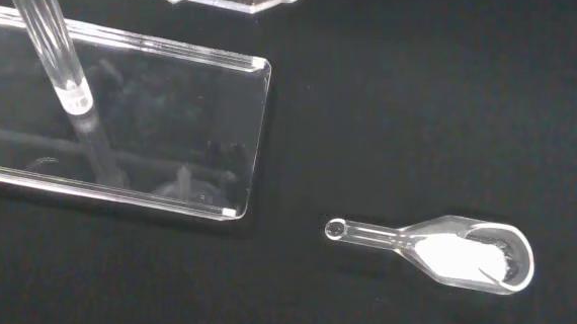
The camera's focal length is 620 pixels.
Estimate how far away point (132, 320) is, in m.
0.305
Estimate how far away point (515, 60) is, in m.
0.378
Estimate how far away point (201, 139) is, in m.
0.340
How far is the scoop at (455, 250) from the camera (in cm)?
31.4
